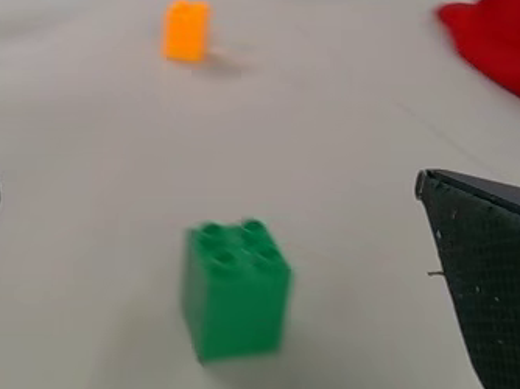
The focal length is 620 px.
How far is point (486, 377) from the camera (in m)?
0.08
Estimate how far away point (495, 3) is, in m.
0.60
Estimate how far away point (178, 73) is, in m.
0.46
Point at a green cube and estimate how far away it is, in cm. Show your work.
Location: (237, 287)
Opposite edges: (237, 223), (237, 357)
Size in the image = 357 - 223 = 134 px
Actual size ≈ 4.9 cm
Distance from the camera = focal length · actual size / size in the image = 620 · 4.9 / 134 = 22.7 cm
